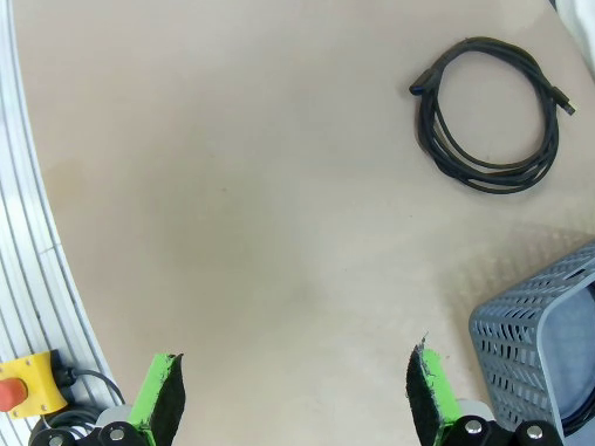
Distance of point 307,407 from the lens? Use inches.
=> 13.2 in
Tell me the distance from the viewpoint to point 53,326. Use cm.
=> 46.9 cm
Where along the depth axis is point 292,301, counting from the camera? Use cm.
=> 34.7 cm
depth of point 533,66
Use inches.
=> 14.8 in
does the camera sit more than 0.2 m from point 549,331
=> Yes
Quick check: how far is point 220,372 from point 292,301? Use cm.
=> 8.6 cm
